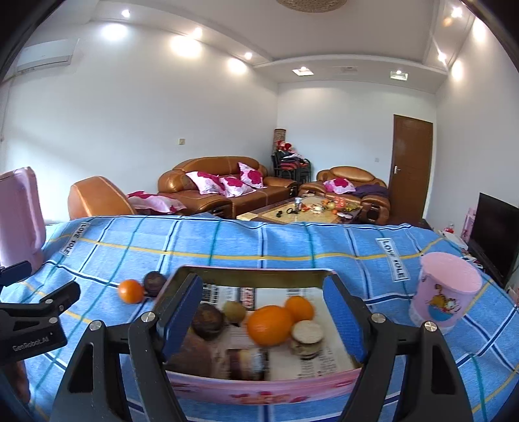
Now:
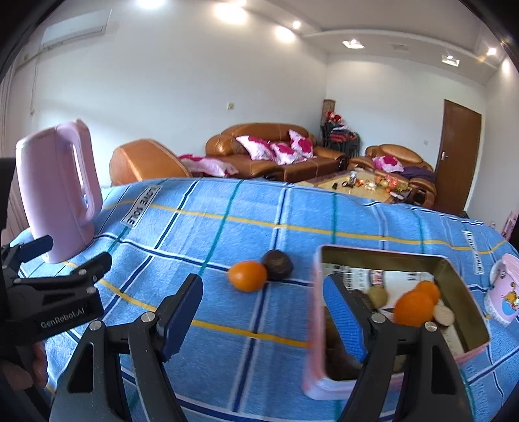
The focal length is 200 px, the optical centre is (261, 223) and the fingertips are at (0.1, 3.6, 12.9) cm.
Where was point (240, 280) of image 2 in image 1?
[124, 294]
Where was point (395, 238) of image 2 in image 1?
[277, 256]
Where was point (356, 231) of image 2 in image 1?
[234, 253]
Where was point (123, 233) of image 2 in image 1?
[60, 260]
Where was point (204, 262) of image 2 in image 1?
[107, 282]
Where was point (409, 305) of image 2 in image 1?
[254, 322]
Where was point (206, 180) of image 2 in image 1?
[123, 217]
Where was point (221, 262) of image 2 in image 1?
[119, 282]
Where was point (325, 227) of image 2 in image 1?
[204, 252]
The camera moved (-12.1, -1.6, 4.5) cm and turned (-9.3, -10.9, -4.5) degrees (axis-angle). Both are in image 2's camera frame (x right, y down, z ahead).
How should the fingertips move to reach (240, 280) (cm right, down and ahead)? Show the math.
In image 1: (124, 294)
Lens distortion: too large to triangulate
Estimated depth ≈ 19.8 cm
Right of the camera ≈ -2.2 cm
Down from the camera ≈ 5.8 cm
Offset = (right, down, depth) - fingertips = (-2.2, 5.8, 19.8) - (0.1, 3.6, 12.9) = (-2.3, 2.2, 6.9) cm
Between the fingers? no
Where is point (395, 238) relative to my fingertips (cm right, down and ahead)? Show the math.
In image 1: (277, 256)
Lens distortion: too large to triangulate
Estimated depth ≈ 25.1 cm
Right of the camera ≈ 20.1 cm
Down from the camera ≈ 2.2 cm
Offset = (right, down, depth) - fingertips = (20.1, 2.2, 25.1) - (0.1, 3.6, 12.9) = (20.0, -1.4, 12.2) cm
Between the fingers? no
